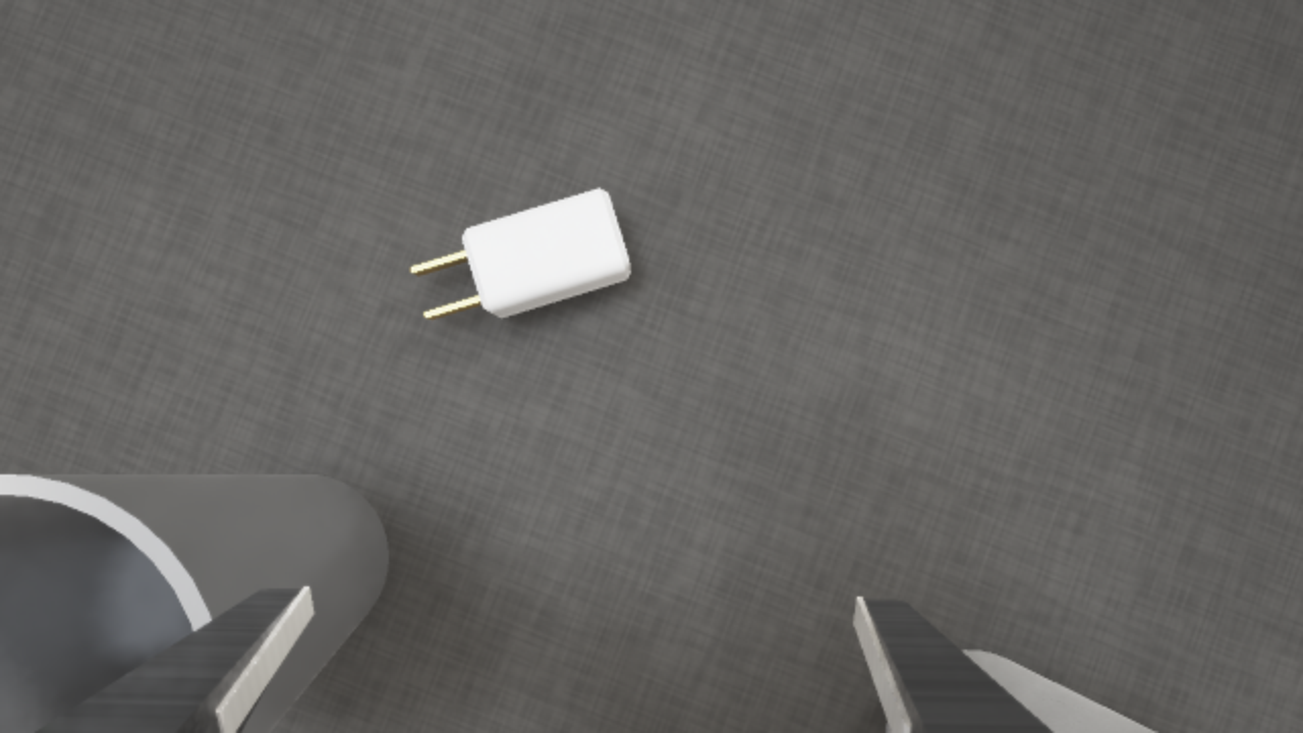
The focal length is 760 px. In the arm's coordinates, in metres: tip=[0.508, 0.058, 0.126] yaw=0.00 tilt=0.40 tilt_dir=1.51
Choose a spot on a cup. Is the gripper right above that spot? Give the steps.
Cup: pixel (204, 546)
Where the gripper would land: (613, 496)
Offset right in the image ≈ -0.062 m
Offset up in the image ≈ 0.003 m
Image right, in the arm's axes = (cos(yaw), sin(yaw)) = (cos(0.00), sin(0.00)) = (1.000, 0.000)
Image up, in the arm's axes = (-sin(yaw), cos(yaw)) = (0.000, 1.000)
Move = offset right × image right + offset up × image up = -0.062 × (1.000, 0.000) + 0.003 × (0.000, 1.000) = (-0.062, 0.003) m
New position = tip + move = (0.508, 0.058) + (-0.062, 0.003) = (0.446, 0.061) m
Length of the move = √((-0.062)² + 0.003²) = 0.062 m
Lined up (within 0.02 m)? 0.062 ≥ 0.02, so no
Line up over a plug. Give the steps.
Plug: pixel (538, 255)
Where the gripper would land: (613, 496)
Offset right in the image ≈ -0.020 m
Offset up in the image ≈ 0.065 m
Image right, in the arm's axes = (cos(yaw), sin(yaw)) = (cos(0.00), sin(0.00)) = (1.000, 0.000)
Image up, in the arm's axes = (-sin(yaw), cos(yaw)) = (0.000, 1.000)
Move = offset right × image right + offset up × image up = -0.020 × (1.000, 0.000) + 0.065 × (0.000, 1.000) = (-0.020, 0.065) m
New position = tip + move = (0.508, 0.058) + (-0.020, 0.065) = (0.488, 0.123) m
Length of the move = √((-0.020)² + 0.065²) = 0.068 m
Lined up before the move (within 0.02 m)? 0.068 ≥ 0.02, so no
